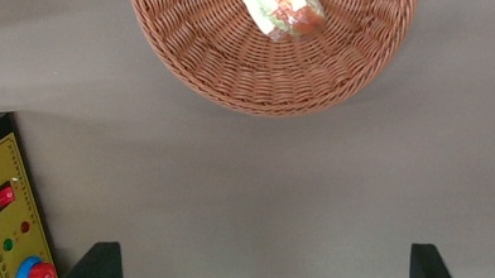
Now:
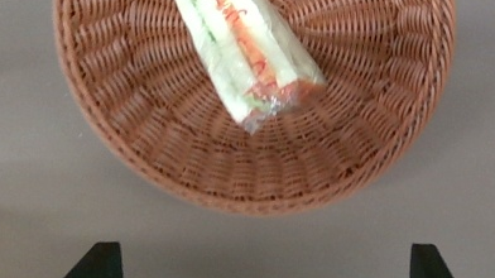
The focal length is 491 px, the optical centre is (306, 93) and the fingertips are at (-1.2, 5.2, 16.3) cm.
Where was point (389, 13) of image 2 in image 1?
out of view
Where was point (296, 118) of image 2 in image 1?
[303, 45]
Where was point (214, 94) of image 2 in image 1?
[242, 24]
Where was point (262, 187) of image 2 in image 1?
[277, 96]
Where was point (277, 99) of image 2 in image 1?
[293, 17]
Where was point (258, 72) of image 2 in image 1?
[279, 0]
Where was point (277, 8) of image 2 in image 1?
out of view
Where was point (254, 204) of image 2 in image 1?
[271, 107]
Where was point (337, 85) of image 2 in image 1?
[334, 20]
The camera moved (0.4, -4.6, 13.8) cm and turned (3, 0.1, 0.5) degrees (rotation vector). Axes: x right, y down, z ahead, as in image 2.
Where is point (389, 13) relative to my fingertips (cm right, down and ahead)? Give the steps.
Same point in image 1: out of view, so can't triangulate
Estimated depth ≈ 38.9 cm
Right of the camera = (x - centre x) * depth / focal length = (389 - 306) * 38.9 / 491 = 6.6 cm
Down from the camera = (y - centre y) * depth / focal length = (13 - 93) * 38.9 / 491 = -6.3 cm
Offset = (right, down, depth) - fingertips = (6.6, -6.3, 38.9) - (-1.2, 5.2, 16.3) = (7.8, -11.5, 22.6) cm
Between the fingers? no
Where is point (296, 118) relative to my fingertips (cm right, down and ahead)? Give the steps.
Same point in image 1: (303, 45)
Lens distortion: small
Corrected for the turn = (303, 45) rotated by (-3, -0.1, -0.5) degrees = (302, 71)
Parallax in y = 71 - 118 = -47 px
Pixels from centre = 71 - 93 = -22 px
Depth = (focal length * move down - pixels from centre * move ahead) / parallax = (491 * (-4.6) - (-22) * 13.8) / (-47) = (-2258.6 - (-303.6)) / (-47) = -1955 / (-47) = 41.6 cm
Right of the camera = (x - centre x) * depth / focal length = (296 - 306) * 41.6 / 491 = -0.8 cm
Down from the camera = (y - centre y) * depth / focal length = (118 - 93) * 41.6 / 491 = 2.1 cm
Offset = (right, down, depth) - fingertips = (-0.8, 2.1, 41.6) - (-1.2, 5.2, 16.3) = (0.4, -3.1, 25.3) cm
Between the fingers? no
